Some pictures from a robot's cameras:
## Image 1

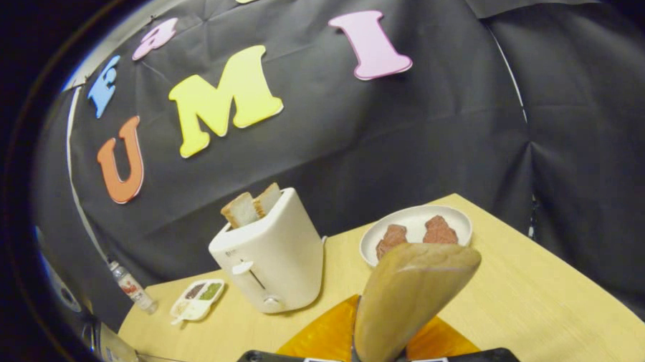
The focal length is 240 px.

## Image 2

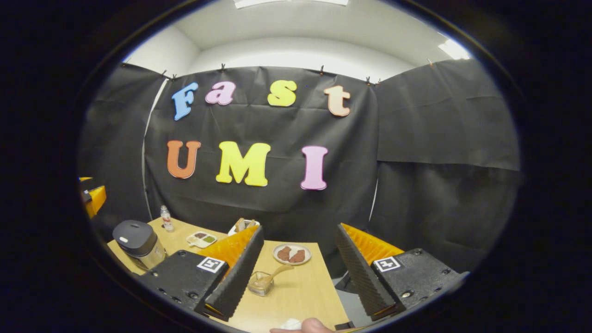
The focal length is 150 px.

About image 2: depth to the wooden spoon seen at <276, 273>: 37.4 centimetres
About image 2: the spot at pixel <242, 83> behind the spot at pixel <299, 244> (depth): 16.4 centimetres
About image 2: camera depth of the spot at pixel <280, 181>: 93.1 centimetres
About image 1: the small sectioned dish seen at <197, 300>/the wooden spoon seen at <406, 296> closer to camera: the wooden spoon
